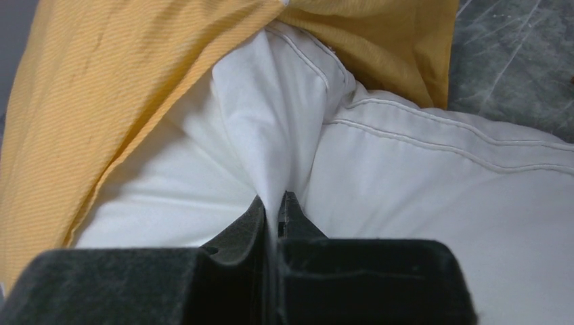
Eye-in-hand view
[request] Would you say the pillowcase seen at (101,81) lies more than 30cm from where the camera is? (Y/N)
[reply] N
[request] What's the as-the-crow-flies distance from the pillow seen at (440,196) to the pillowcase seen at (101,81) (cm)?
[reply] approximately 19.4cm
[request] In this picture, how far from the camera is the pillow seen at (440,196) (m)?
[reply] approximately 0.165m
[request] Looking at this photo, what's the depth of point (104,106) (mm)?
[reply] approximately 149mm
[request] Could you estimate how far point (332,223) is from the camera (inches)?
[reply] approximately 6.3in
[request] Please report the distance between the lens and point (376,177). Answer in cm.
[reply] approximately 16.8cm
